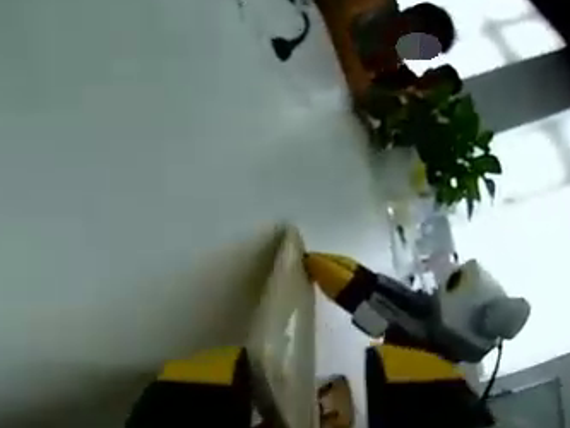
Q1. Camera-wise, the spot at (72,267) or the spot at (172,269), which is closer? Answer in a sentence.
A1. In the depth comparison of the spot at (72,267) and the spot at (172,269), the closer one is the spot at (72,267).

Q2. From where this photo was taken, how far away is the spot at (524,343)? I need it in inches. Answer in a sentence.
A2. The distance between the lens and the spot at (524,343) is 81.4in.

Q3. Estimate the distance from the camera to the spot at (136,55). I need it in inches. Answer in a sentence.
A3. Measured from the camera, the spot at (136,55) is 6.6in away.

